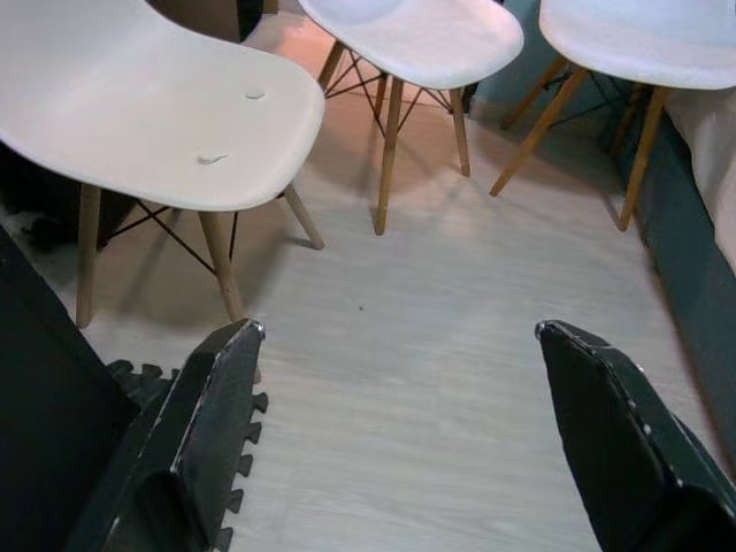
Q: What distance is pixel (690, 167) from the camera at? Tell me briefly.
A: 1020 millimetres or so.
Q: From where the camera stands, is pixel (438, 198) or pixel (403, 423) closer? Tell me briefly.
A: Looks like pixel (403, 423).
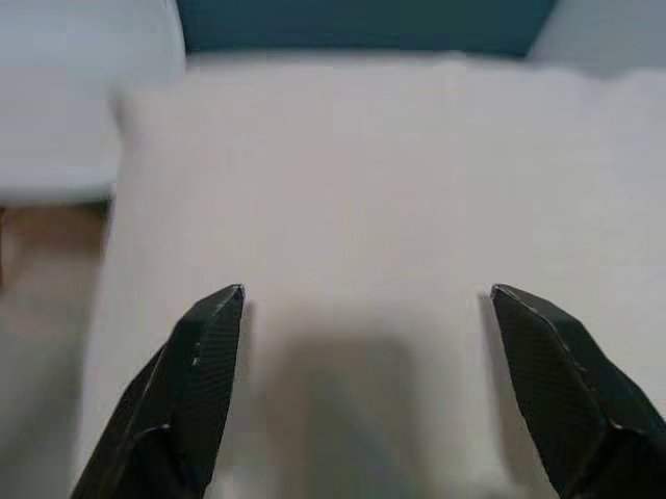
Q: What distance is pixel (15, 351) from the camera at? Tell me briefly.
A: 821 millimetres or so.
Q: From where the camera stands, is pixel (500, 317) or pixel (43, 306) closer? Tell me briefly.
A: Looks like pixel (500, 317).
